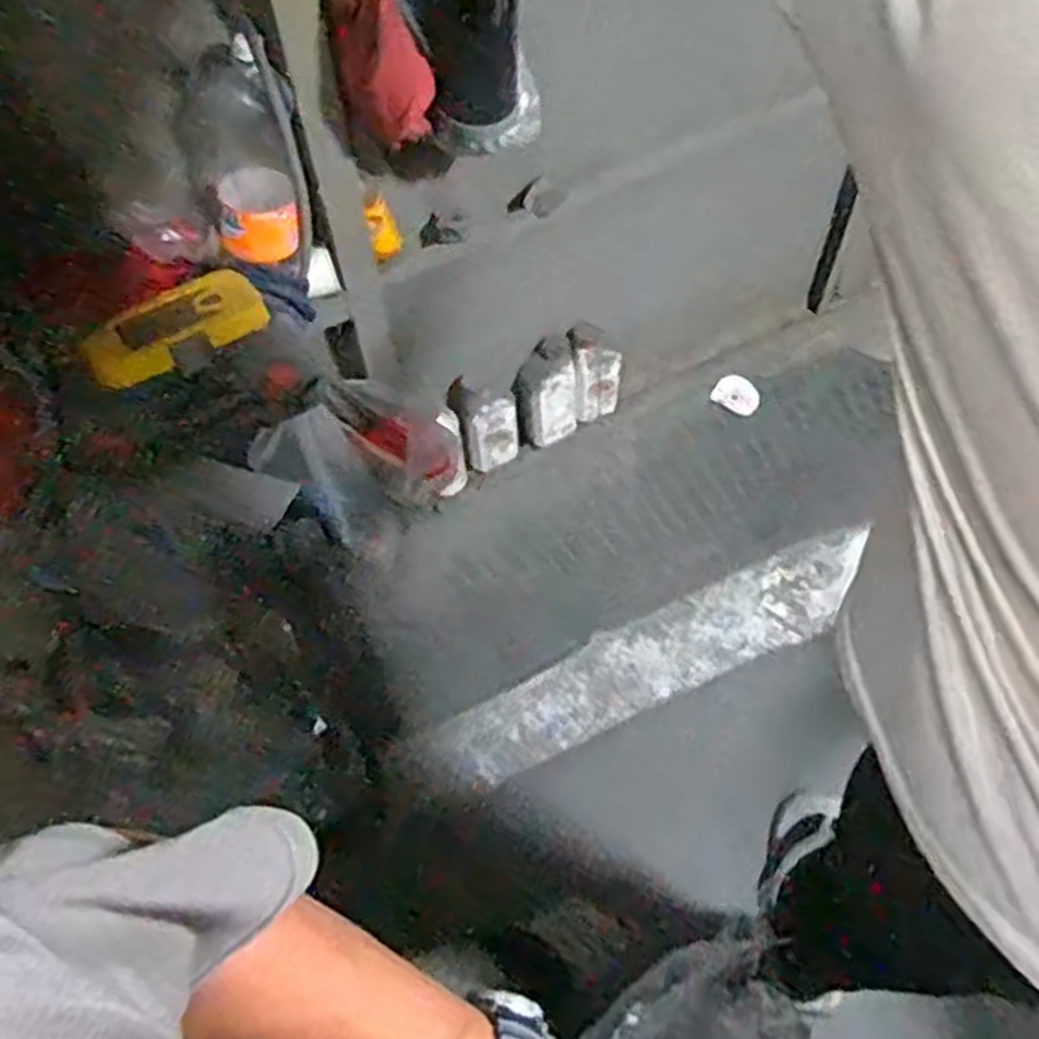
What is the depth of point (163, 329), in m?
0.97
